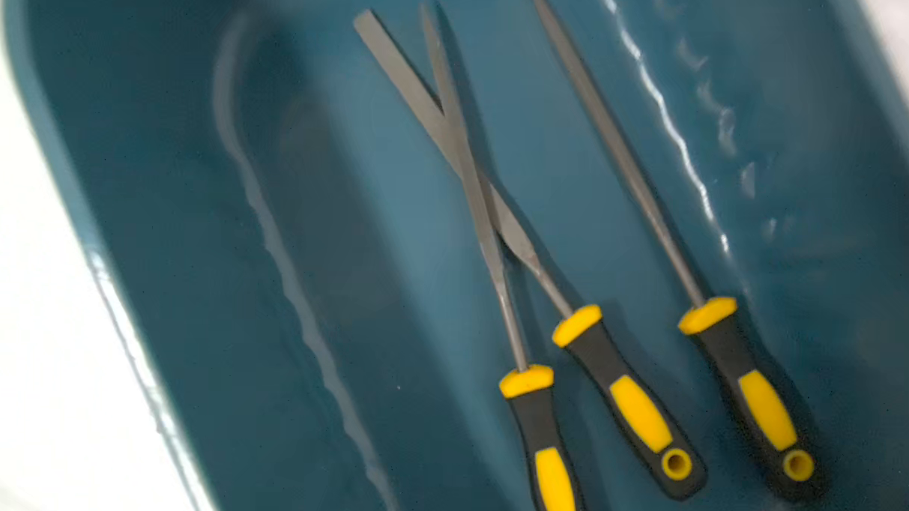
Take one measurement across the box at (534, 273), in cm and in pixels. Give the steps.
True size: about 16.2 cm
Edges: (172, 438), (903, 106)
Size in pixels = sqrt((903 - 172)^2 + (438 - 106)^2) = 803 px
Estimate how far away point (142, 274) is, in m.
0.114
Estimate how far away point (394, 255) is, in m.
0.166
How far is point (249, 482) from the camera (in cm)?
11.7
